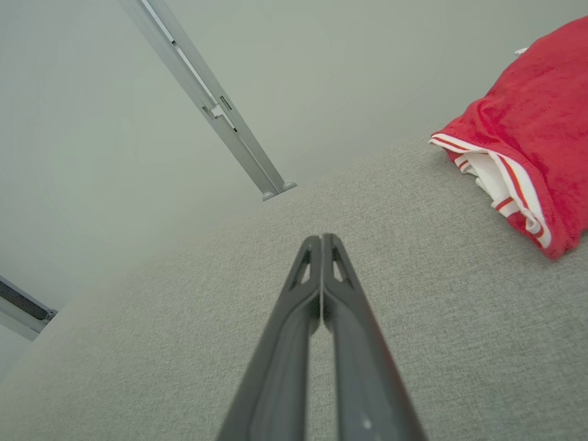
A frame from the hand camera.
Tell me how much more distant the surface at <31, 150> is than the surface at <570, 224>. 64.5 cm.
Tell me how much more distant the surface at <79, 232> is than the surface at <569, 274>. 80.0 cm.
Tell me how much more distant the surface at <58, 272> is than the surface at <462, 313>. 88.2 cm.
Guess how far the surface at <8, 16> is from the lens. 64.1 cm.
Distance between the surface at <8, 16> and the surface at <462, 313> please 99.1 cm.
